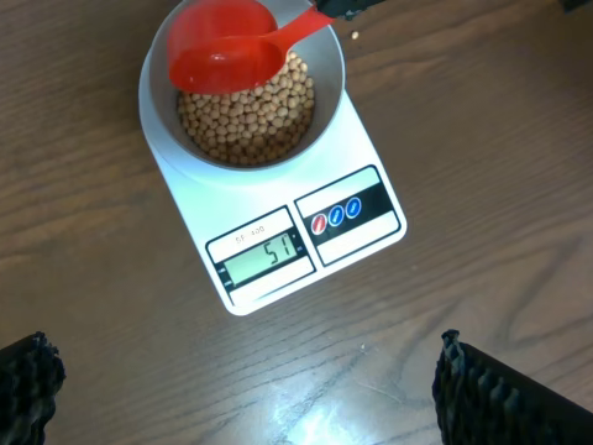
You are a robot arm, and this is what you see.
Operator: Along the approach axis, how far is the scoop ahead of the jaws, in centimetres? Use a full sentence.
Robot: The approach depth from the fingertips to the scoop is about 14.7 cm.
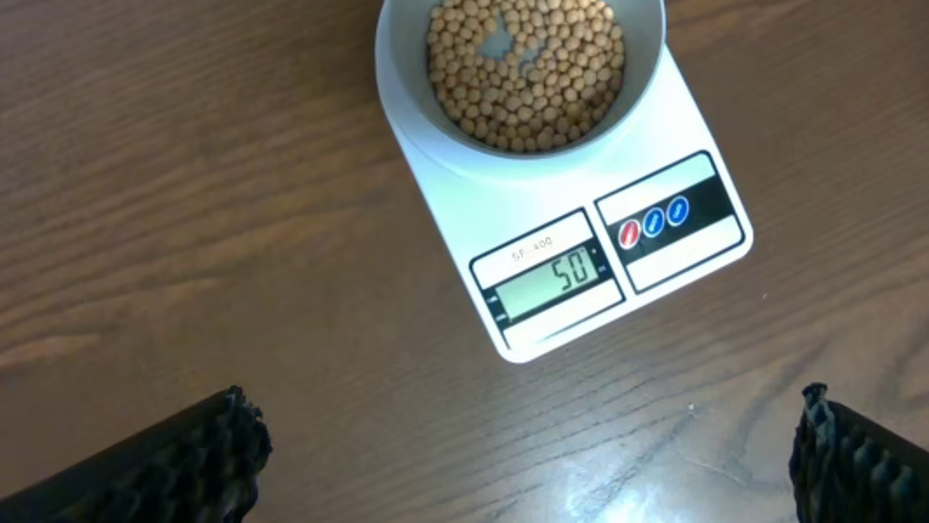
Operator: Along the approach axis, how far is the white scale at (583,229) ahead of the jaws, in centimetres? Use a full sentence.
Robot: The approach depth from the fingertips to the white scale is about 19.8 cm.
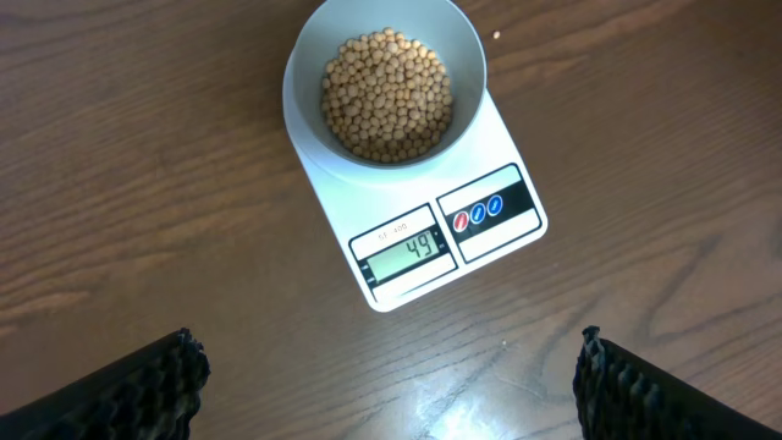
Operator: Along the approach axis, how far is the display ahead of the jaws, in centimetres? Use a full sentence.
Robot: The approach depth from the fingertips to the display is about 18.8 cm.
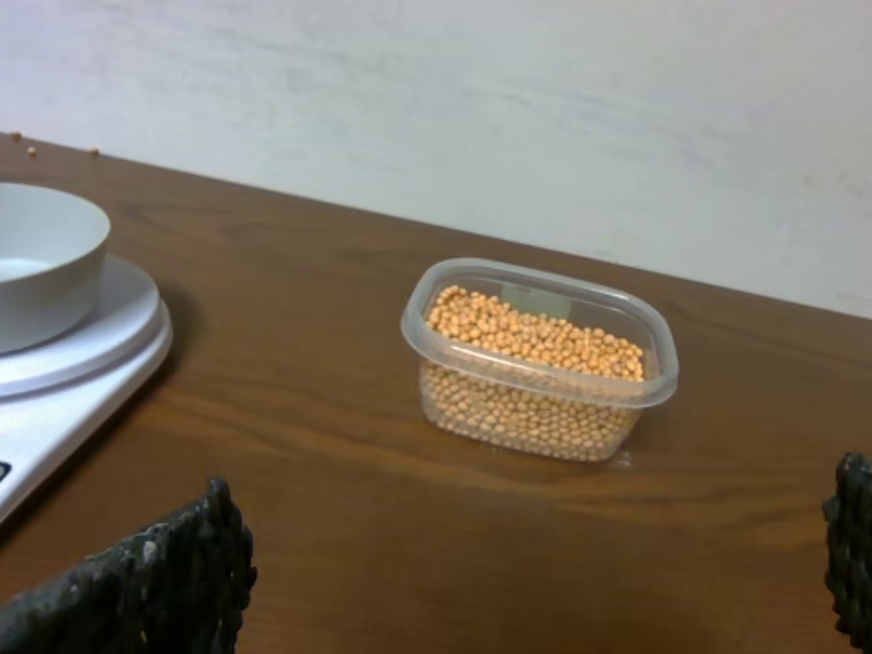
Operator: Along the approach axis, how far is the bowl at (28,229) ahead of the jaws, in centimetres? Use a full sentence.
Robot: The approach depth from the fingertips to the bowl at (28,229) is about 24.8 cm.
